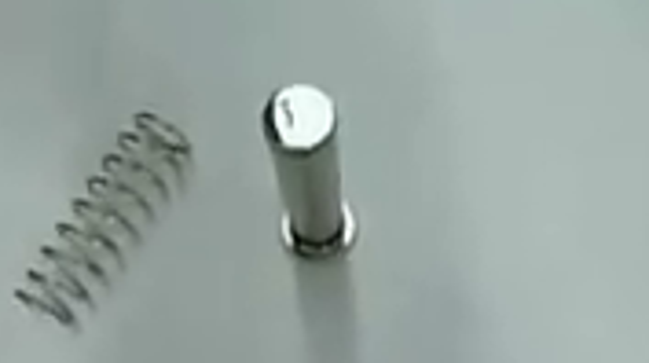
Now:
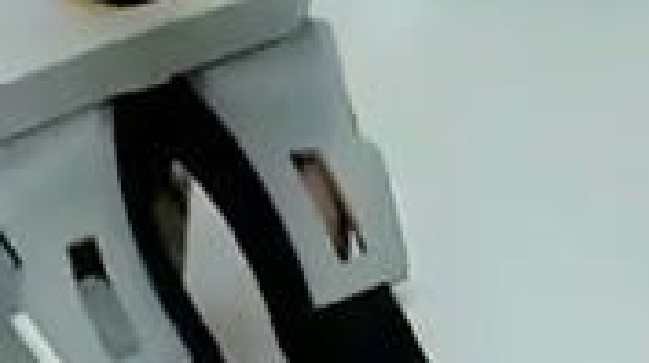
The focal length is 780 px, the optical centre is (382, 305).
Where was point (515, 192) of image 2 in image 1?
out of view
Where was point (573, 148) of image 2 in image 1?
out of view
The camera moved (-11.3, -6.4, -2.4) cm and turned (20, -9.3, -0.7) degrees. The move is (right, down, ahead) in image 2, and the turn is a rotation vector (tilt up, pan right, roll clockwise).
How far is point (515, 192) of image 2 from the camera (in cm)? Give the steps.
Same point in image 1: out of view, so can't triangulate
Depth by eye ≈ 31.3 cm
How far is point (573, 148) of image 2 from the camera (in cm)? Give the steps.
Same point in image 1: out of view, so can't triangulate
Depth by eye ≈ 32.4 cm
